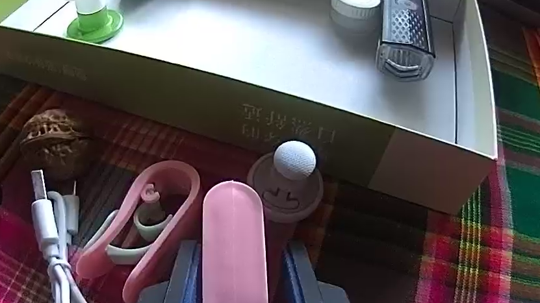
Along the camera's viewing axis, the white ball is 12cm out.
